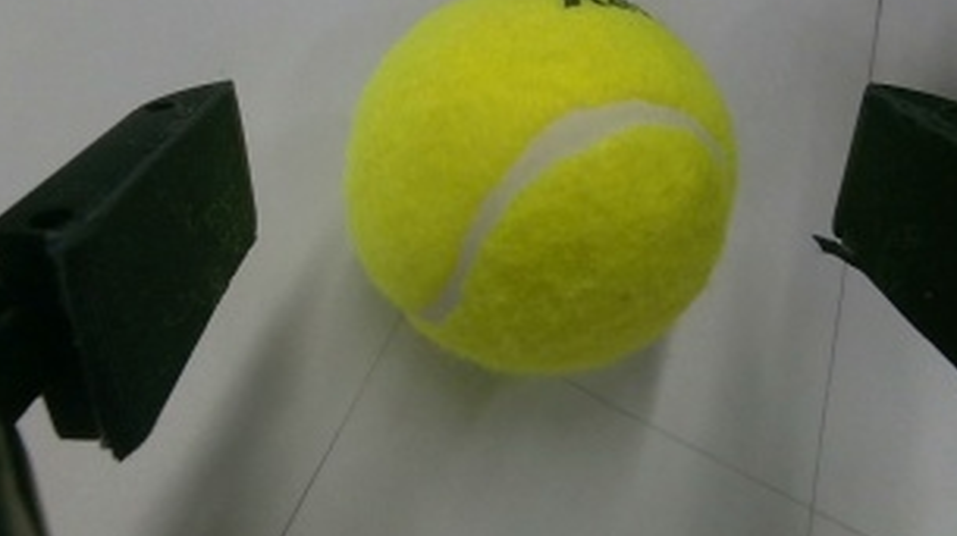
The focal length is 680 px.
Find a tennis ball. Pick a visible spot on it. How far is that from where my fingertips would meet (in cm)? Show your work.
Where the fingertips would meet: at (531, 146), depth ≈ 10.8 cm
Tennis ball: at (541, 170), depth ≈ 9.0 cm
Forward = object depth − fingertip depth = 9.0 − 10.8 = -1.8 cm
Right of the fingertips ≈ 0.1 cm
Down from the fingertips ≈ 0.4 cm
Total distance = √(forward² + right² + down²) = √((-1.8)² + 0.1² + 0.4²) = 1.8 cm
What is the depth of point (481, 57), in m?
0.094
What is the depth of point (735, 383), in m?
0.148
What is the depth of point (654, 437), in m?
0.137
